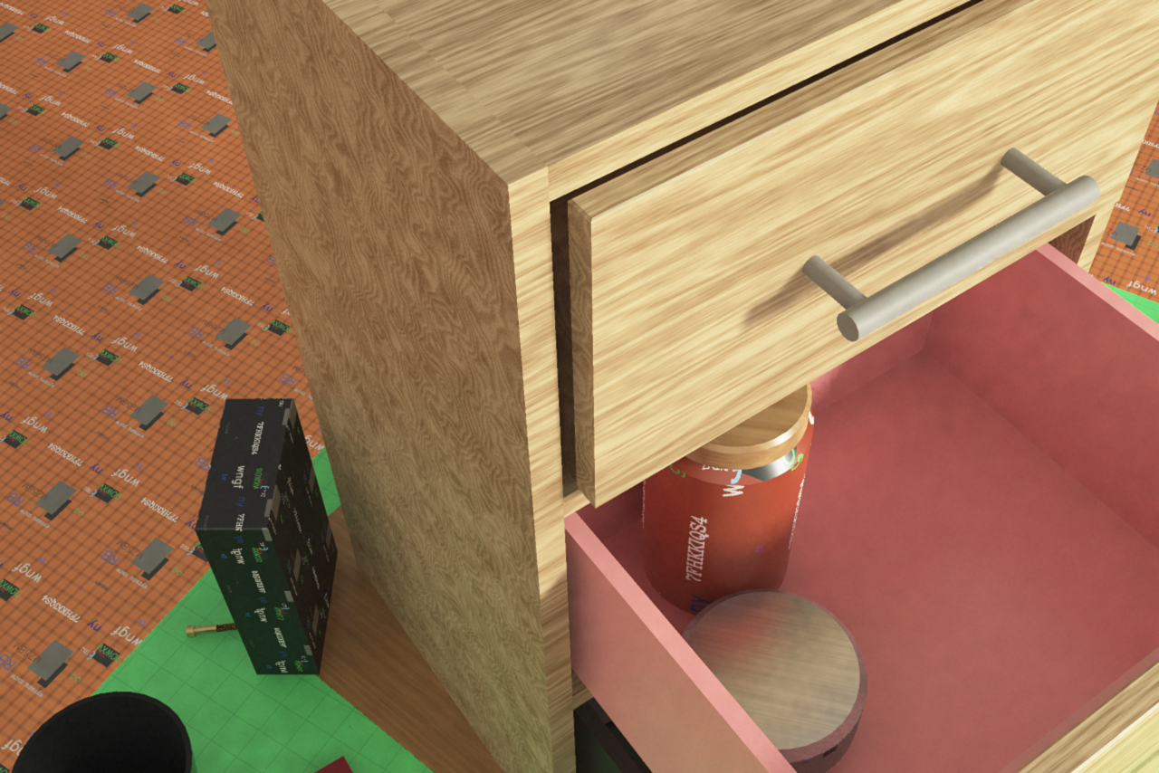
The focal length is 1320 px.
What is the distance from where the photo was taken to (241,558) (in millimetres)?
716

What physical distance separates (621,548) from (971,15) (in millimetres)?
323

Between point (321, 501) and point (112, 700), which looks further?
point (321, 501)

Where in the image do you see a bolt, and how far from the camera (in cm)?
[208,629], 83.5 cm

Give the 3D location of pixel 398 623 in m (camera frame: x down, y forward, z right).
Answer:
(0.151, 0.839, -0.115)

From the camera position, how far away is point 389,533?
732 millimetres

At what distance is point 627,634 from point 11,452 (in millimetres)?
1566

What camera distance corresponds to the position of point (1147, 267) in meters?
2.058

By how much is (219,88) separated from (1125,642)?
6.876 ft

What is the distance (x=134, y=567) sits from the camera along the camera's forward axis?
1.735 metres

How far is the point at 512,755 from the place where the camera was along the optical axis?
72.9 cm

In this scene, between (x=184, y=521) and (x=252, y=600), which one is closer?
(x=252, y=600)

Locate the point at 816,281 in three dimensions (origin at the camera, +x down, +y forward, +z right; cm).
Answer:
(-3.6, 46.0, 8.3)

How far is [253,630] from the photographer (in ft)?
2.542

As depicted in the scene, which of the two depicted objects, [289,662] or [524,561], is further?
[289,662]

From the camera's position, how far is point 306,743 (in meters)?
0.790

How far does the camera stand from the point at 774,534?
588 mm

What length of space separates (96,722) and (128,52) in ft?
6.639
